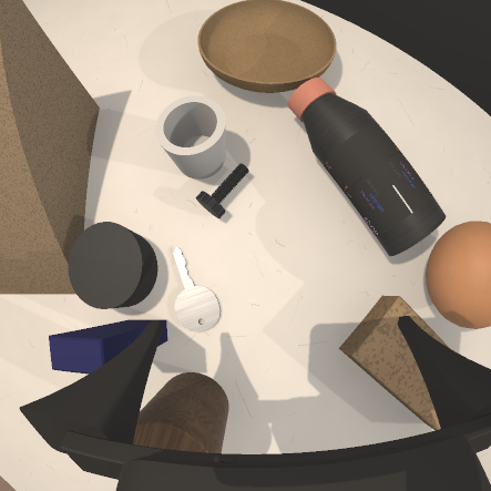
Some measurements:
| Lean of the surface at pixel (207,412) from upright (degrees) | 0 |
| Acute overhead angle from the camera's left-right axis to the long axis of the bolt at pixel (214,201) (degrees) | 50 |
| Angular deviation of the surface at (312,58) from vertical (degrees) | 55 |
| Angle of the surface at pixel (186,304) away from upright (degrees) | 90 |
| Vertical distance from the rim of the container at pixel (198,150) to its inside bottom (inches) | 1.4 |
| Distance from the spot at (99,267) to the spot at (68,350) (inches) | 2.7 |
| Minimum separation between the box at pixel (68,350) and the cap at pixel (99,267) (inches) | 0.3 |
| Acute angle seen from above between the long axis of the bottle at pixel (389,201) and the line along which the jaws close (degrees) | 55 |
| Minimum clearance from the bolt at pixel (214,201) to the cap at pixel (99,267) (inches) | 1.6 |
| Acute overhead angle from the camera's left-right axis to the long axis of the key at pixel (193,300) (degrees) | 70 |
